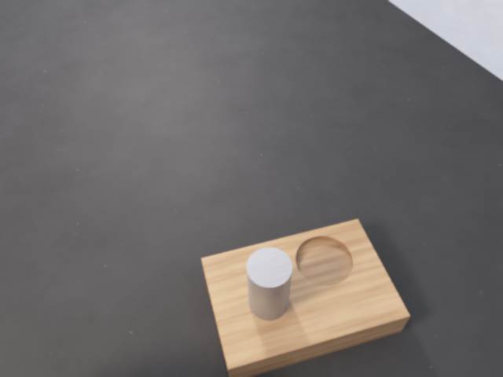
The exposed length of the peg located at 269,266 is 1.7 inches.
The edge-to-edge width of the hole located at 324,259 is 1.5 inches.
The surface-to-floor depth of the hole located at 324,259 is 0.2 inches.
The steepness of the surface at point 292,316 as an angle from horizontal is 0 deg.
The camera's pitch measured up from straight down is 40 deg.
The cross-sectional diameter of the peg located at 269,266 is 1.0 inches.
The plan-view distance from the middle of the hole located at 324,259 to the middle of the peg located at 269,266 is 1.9 inches.
